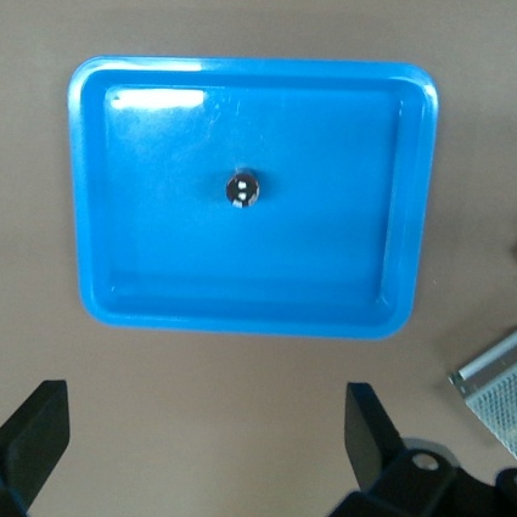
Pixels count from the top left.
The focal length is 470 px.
> Please work out how wide the blue tray at x=124, y=286 is. I need it in meters.
Roughly 0.337 meters.
